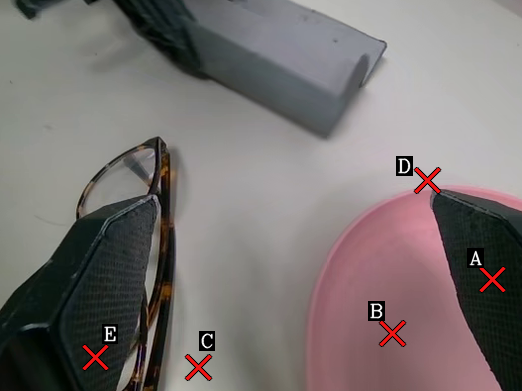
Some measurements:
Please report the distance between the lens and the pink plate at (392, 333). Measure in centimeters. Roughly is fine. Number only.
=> 18
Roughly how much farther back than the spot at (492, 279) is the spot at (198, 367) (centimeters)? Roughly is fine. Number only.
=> 8
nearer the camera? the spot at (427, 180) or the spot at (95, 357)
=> spot at (95, 357)
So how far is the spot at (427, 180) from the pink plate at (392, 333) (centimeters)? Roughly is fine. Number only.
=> 11
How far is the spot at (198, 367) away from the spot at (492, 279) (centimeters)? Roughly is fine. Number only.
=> 12
